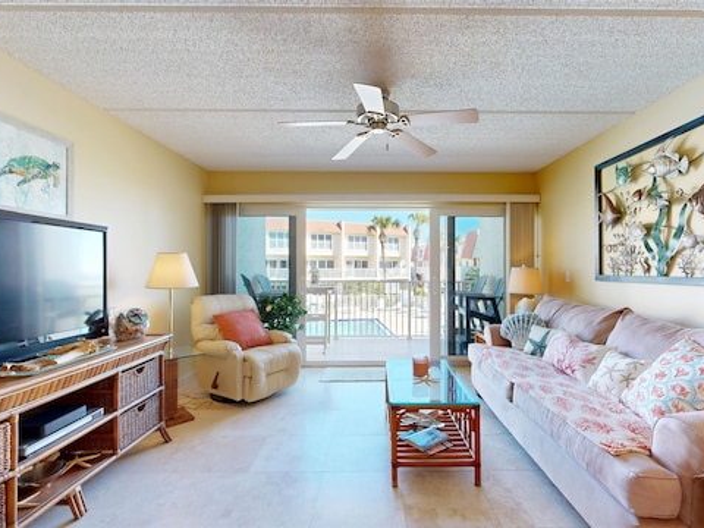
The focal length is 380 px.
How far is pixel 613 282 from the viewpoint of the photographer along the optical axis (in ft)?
9.64

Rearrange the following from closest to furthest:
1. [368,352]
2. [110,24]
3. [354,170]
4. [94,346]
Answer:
[110,24]
[94,346]
[354,170]
[368,352]

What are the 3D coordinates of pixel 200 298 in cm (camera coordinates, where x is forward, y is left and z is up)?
(365, 139, -32)

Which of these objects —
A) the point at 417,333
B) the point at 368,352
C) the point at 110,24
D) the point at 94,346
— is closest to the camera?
the point at 110,24

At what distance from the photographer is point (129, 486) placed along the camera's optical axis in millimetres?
2179

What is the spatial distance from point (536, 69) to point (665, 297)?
67.2 inches

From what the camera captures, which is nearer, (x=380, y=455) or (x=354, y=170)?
(x=380, y=455)

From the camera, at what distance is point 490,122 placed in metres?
2.89

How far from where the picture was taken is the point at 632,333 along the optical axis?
2250 millimetres

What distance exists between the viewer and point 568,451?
167 cm

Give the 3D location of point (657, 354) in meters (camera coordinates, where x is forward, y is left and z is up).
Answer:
(2.01, -1.70, -0.50)

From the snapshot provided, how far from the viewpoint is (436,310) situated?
4.55 m

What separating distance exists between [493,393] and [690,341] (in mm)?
1203

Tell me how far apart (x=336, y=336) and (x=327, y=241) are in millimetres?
5173

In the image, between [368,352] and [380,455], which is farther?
[368,352]

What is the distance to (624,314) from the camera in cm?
254

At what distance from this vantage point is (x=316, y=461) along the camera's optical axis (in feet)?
7.72

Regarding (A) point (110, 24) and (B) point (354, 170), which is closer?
(A) point (110, 24)

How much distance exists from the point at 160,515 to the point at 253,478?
1.51 feet

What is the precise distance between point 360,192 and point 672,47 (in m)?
3.00

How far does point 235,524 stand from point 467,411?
128 cm

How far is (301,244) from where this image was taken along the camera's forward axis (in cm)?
453

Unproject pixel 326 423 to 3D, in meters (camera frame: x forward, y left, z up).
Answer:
(2.91, 0.18, -1.20)
